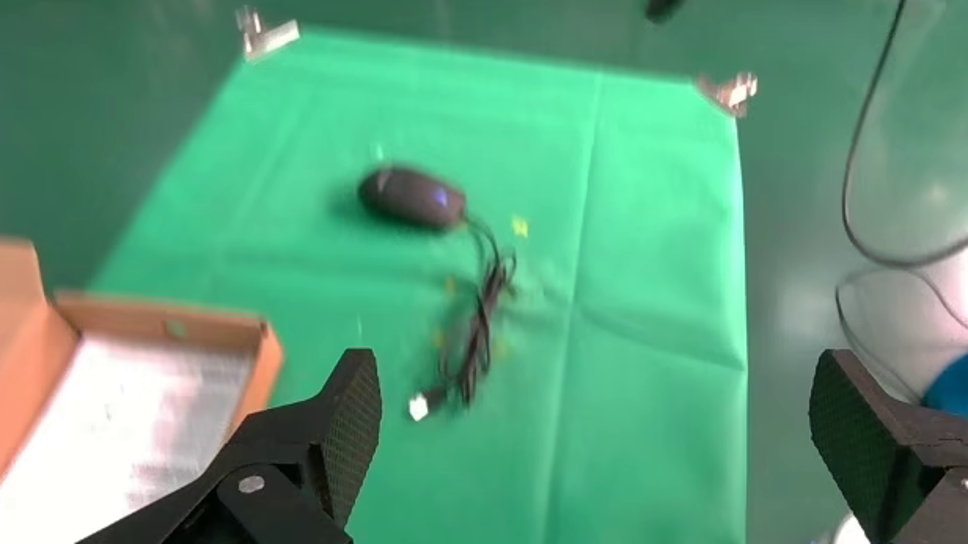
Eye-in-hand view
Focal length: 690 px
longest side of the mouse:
9 centimetres.
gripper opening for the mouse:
5 centimetres.
